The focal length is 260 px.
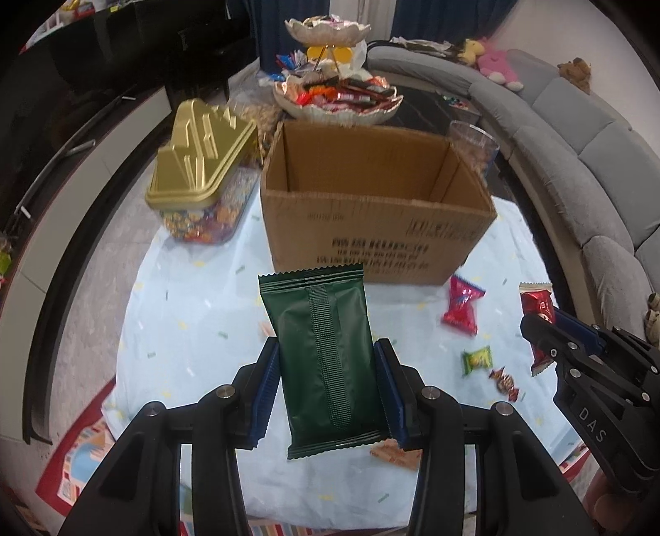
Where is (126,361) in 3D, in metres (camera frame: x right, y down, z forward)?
(-0.285, 0.127, 0.256)

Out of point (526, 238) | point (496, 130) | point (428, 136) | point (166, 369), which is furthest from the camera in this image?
point (496, 130)

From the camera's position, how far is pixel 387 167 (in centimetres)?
34.1

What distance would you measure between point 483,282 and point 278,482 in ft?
1.300

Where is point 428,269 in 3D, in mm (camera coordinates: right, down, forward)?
(122, 1, 301)

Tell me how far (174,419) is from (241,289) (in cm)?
27.6

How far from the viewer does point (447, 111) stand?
73.1 cm

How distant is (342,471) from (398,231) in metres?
0.264

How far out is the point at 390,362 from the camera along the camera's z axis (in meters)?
0.094

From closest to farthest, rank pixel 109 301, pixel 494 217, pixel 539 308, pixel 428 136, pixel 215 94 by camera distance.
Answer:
pixel 539 308, pixel 494 217, pixel 428 136, pixel 109 301, pixel 215 94

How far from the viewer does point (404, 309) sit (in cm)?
32.3

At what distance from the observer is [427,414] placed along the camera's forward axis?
0.216 ft

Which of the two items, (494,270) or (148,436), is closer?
(148,436)

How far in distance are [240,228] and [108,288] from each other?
865mm

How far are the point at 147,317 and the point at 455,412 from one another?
1.245 ft

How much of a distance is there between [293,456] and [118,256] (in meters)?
1.175

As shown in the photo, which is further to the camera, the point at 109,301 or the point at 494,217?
the point at 109,301

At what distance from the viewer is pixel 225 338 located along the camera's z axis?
0.290 meters

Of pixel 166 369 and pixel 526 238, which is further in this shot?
pixel 526 238

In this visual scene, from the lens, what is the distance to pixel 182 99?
133.4 centimetres

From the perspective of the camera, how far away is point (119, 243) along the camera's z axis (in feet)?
2.848

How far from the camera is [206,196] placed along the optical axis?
28.2 centimetres

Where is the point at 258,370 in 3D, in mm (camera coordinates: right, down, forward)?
(-27, 38, 89)
